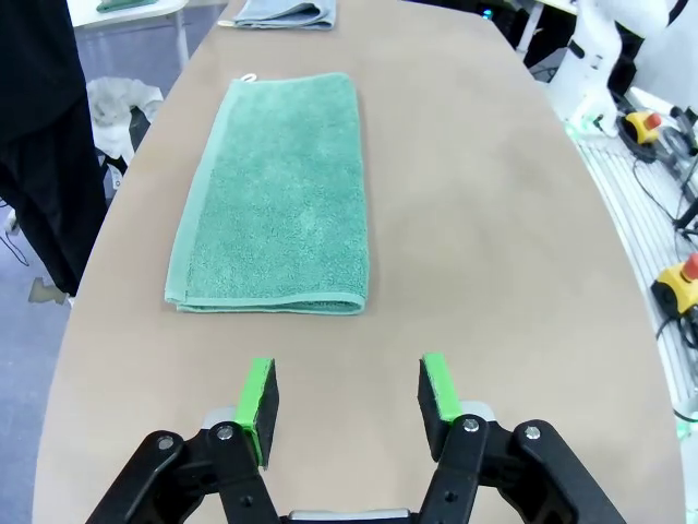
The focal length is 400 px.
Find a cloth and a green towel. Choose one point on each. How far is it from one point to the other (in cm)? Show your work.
Cloth: pixel (295, 19), depth ≈ 61.1 cm
Green towel: pixel (273, 235), depth ≈ 36.2 cm
Offset across the image ≈ 42.0 cm
Depth offset = 61.1 − 36.2 = 24.9 cm
Total distance = √(offset across the image² + depth offset²) = √(42.0² + 24.9²) = 48.8 cm
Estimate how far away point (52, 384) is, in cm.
26.1
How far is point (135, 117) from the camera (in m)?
1.153
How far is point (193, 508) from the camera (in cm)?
9.7
